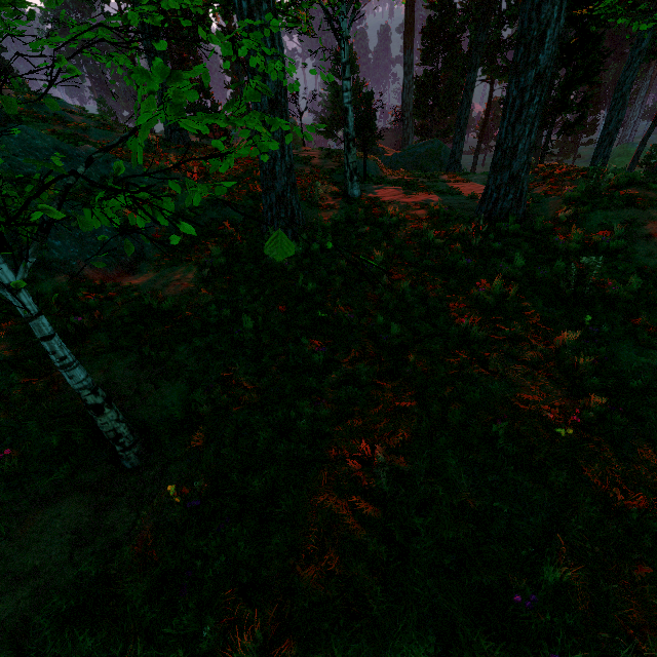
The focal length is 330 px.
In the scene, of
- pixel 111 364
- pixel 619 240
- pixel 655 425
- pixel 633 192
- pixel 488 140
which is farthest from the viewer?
pixel 488 140

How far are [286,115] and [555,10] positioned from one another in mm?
6163

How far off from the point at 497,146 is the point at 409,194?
16.7 feet

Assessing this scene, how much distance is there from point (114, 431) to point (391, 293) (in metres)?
5.17

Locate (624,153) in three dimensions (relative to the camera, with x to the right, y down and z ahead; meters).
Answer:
(51.25, -30.29, 56.84)

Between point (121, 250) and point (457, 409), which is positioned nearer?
point (457, 409)

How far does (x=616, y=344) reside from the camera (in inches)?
192

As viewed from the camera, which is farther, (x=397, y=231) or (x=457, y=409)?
(x=397, y=231)

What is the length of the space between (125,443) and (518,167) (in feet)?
34.1

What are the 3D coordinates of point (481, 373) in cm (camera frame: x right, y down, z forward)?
(218, 64, 468)

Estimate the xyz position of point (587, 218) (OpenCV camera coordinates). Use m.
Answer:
(6.73, -2.87, 8.53)

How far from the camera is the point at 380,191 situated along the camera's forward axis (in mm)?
14711

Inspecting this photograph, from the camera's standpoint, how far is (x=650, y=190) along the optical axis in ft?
30.7

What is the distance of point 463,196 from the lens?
13.2 metres

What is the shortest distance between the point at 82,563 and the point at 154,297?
5.16m

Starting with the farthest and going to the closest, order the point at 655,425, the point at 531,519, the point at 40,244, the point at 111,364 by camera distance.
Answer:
the point at 111,364 → the point at 655,425 → the point at 531,519 → the point at 40,244

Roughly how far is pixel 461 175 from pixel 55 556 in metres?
22.4

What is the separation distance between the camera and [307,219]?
442 inches

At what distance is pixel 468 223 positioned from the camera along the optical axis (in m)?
9.67

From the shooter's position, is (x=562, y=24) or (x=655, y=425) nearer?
(x=655, y=425)

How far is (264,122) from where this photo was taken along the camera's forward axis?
314 inches

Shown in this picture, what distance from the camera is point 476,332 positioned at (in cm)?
510

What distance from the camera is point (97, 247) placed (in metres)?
8.14
